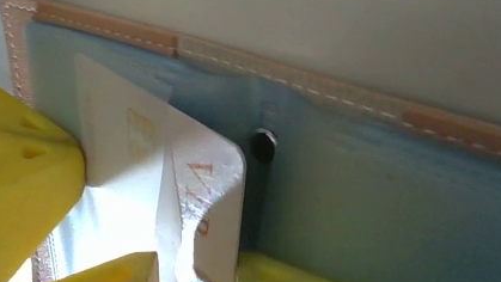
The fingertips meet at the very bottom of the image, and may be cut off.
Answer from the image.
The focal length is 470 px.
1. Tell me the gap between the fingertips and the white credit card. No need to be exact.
about 2 cm
